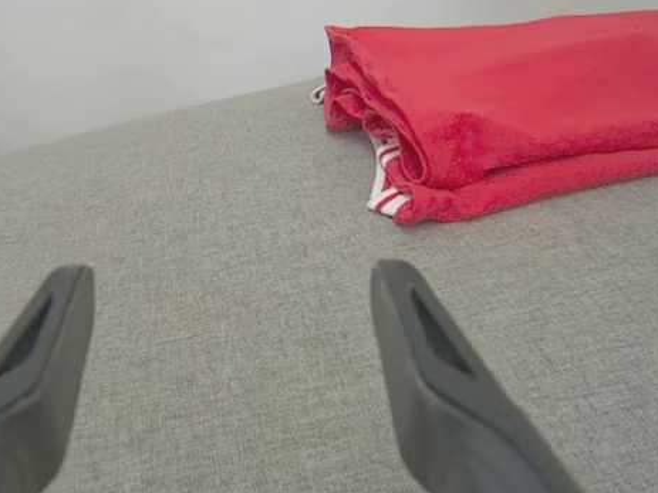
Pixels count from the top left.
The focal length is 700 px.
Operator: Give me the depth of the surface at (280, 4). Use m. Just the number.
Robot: 0.603
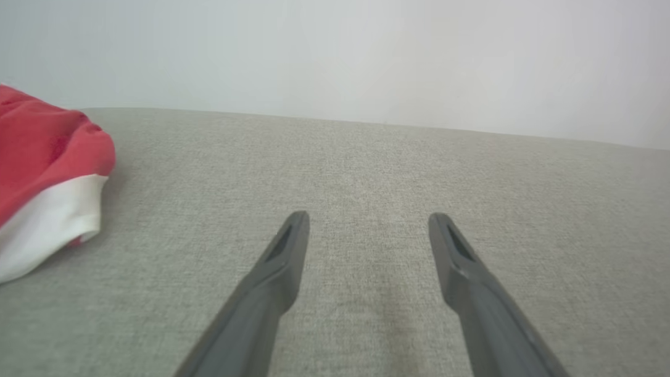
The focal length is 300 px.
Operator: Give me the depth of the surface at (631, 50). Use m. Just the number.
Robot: 0.464
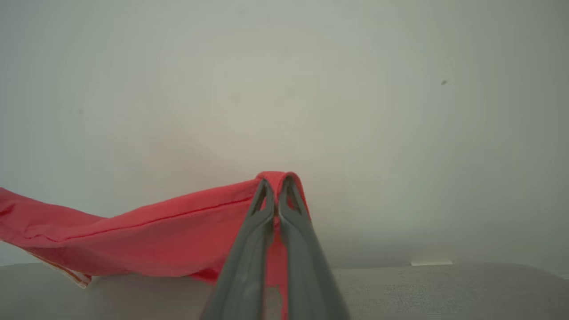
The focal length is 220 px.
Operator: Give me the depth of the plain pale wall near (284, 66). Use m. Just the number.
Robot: 0.292
